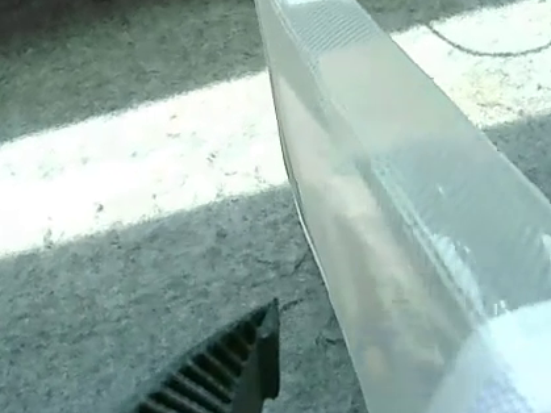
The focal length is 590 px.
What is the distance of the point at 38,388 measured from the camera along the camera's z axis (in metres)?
0.267

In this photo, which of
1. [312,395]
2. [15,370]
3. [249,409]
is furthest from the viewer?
[15,370]

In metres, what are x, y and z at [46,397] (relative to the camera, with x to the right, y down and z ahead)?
(-0.100, 0.084, 0.265)

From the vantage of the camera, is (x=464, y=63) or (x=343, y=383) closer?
(x=343, y=383)

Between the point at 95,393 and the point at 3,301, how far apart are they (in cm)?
6.9

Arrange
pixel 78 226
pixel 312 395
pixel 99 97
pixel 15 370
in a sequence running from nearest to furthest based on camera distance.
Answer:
pixel 312 395
pixel 15 370
pixel 78 226
pixel 99 97

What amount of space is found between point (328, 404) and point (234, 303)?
6.3 cm

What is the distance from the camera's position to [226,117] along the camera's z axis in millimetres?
332

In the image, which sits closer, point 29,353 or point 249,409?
point 249,409

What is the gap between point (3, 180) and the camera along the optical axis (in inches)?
12.93

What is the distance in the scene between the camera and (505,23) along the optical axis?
1.122 ft

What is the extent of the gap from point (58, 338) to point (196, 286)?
6.7cm

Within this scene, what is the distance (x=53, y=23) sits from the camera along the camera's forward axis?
1.269ft

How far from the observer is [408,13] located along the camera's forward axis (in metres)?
0.355

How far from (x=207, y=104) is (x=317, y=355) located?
157mm

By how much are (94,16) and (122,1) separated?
0.020 meters

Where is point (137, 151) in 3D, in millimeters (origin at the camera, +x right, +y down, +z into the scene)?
(-75, -29, 328)

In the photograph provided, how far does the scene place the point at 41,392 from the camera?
0.874ft

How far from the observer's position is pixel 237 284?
0.916 ft

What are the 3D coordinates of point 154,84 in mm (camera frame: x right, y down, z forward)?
(-70, -70, 351)

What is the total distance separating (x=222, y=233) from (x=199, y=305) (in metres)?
0.039

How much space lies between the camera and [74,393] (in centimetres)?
26.4

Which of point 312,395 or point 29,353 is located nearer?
point 312,395
